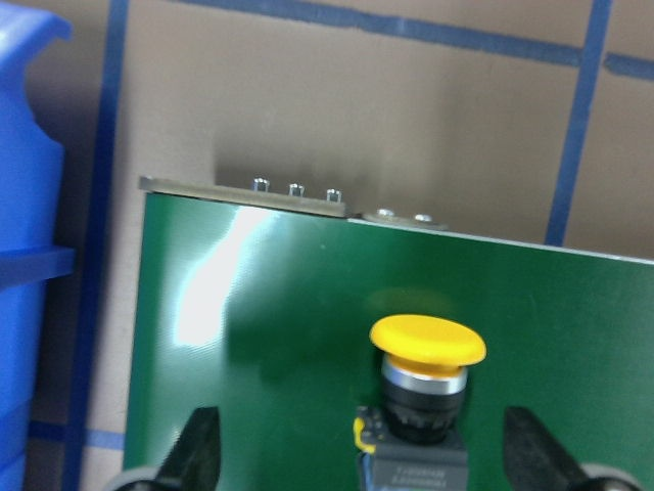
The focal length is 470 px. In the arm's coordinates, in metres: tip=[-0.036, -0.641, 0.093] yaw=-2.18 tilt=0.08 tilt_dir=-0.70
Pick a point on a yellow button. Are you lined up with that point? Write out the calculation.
Yellow button: at (425, 340)
Going straight down, the gripper lands at: (361, 389)
Error right in the image ≈ 0.024 m
Error up in the image ≈ 0.022 m
Image right, in the arm's axes = (cos(yaw), sin(yaw)) = (cos(-2.18), sin(-2.18)) = (-0.572, -0.820)
Image up, in the arm's axes = (-sin(yaw), cos(yaw)) = (0.820, -0.572)
Move = error right × image right + error up × image up = 0.024 × (-0.572, -0.820) + 0.022 × (0.820, -0.572) = (0.004, -0.032) m
New position = tip + move = (-0.036, -0.641) + (0.004, -0.032) = (-0.032, -0.673) m
Length of the move = √(0.004² + (-0.032)²) = 0.032 m
Lined up (within 0.02 m)? 0.032 ≥ 0.02, so no
